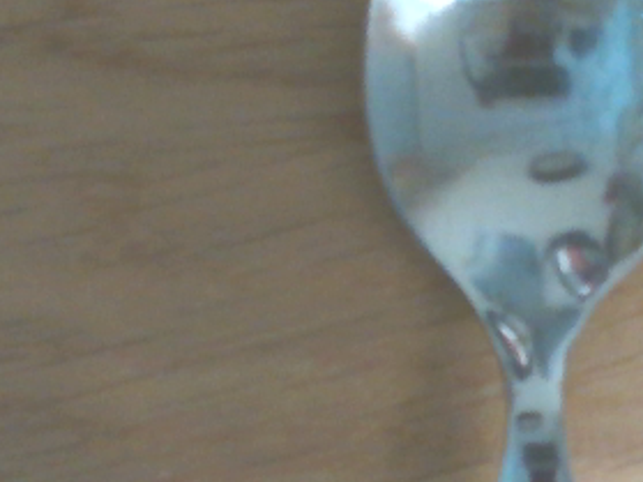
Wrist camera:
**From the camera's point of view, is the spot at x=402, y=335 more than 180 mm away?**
No.

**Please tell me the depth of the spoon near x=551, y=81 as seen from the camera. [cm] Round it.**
13 cm.

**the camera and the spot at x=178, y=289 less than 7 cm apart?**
No.

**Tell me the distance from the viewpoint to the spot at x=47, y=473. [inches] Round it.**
5 in.

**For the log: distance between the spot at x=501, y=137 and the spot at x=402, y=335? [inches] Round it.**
1 in.

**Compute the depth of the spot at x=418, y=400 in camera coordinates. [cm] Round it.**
14 cm.

